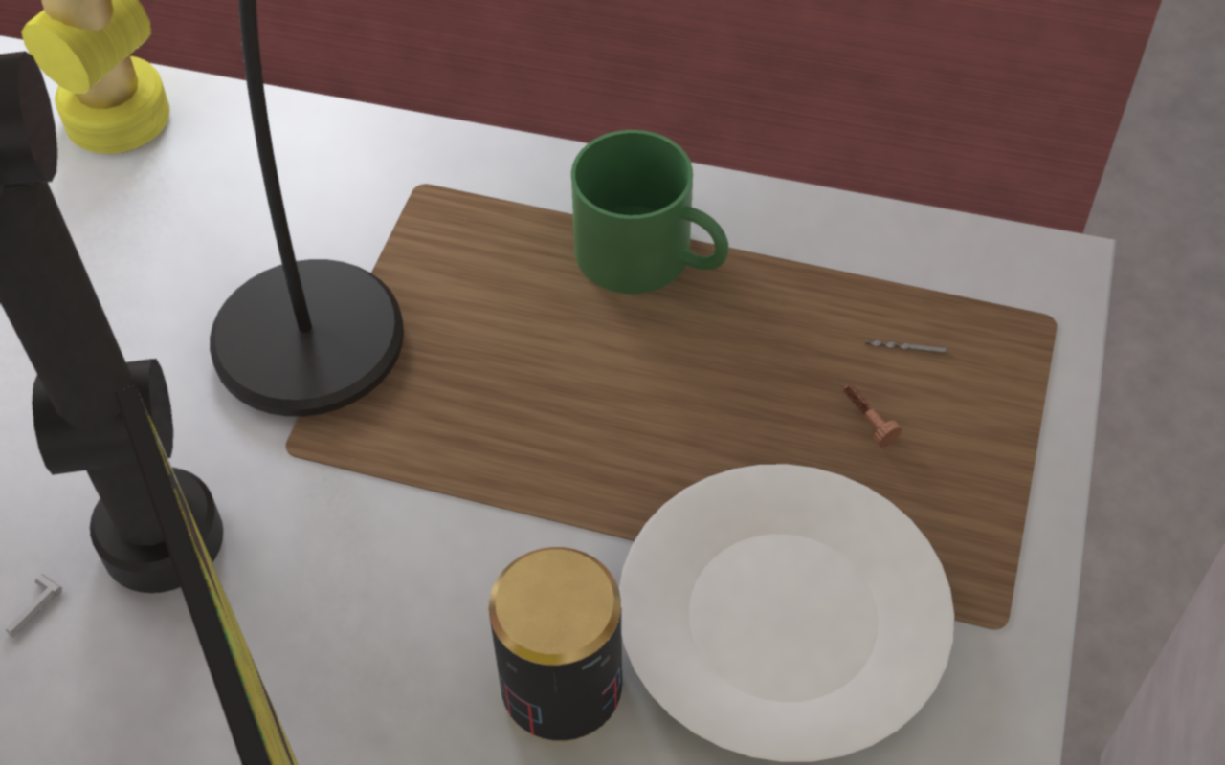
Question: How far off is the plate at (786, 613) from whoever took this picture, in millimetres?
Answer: 993

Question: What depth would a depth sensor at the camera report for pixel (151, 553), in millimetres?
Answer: 990

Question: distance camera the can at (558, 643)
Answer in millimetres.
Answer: 867

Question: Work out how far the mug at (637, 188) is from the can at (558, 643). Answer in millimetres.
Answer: 431

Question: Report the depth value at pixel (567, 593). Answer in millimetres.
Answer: 885

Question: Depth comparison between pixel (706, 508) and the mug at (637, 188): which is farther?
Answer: mug at (637, 188)

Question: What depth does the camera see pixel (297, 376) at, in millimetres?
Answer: 1090

